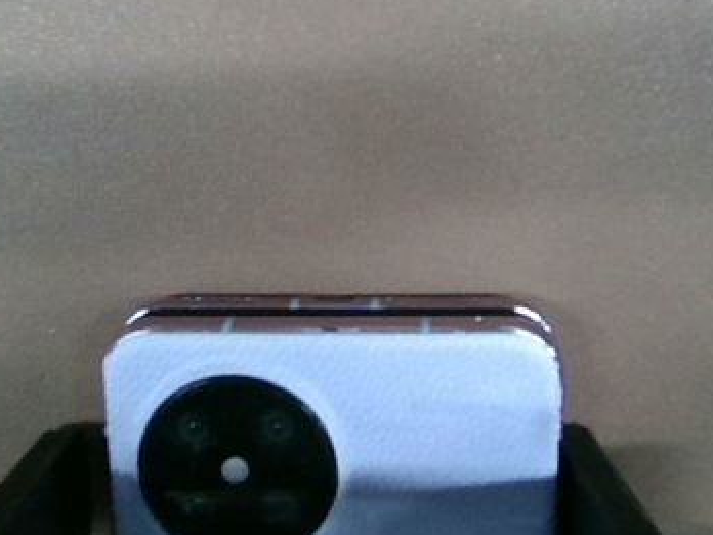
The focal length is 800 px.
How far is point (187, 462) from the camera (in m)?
0.12
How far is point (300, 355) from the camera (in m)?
0.12
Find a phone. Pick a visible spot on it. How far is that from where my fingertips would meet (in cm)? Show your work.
Where the fingertips would meet: pixel (319, 441), depth ≈ 16.4 cm
Phone: pixel (337, 462), depth ≈ 12.5 cm
Forward = object depth − fingertip depth = 12.5 − 16.4 = -3.9 cm
Right of the fingertips ≈ 0.5 cm
Down from the fingertips ≈ -1.1 cm
Distance = √(forward² + right² + down²) = √((-3.9)² + 0.5² + (-1.1)²) = 4.1 cm
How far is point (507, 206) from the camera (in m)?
0.13
